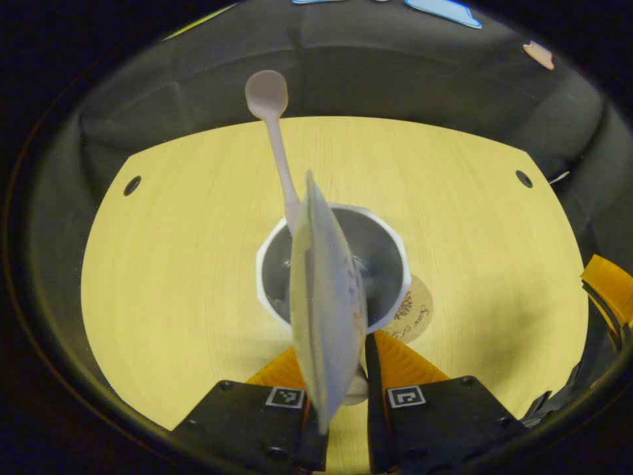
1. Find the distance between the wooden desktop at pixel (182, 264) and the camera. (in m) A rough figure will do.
Close to 0.26 metres.
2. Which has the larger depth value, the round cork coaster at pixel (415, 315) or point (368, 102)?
It would be point (368, 102).
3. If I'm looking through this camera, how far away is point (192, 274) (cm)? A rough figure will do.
25 centimetres or so.
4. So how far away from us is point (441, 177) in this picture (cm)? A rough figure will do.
The depth is 29 centimetres.
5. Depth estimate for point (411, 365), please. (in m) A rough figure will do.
It's roughly 0.08 metres from the lens.
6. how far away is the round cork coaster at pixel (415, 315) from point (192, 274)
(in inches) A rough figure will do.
Approximately 11 inches.
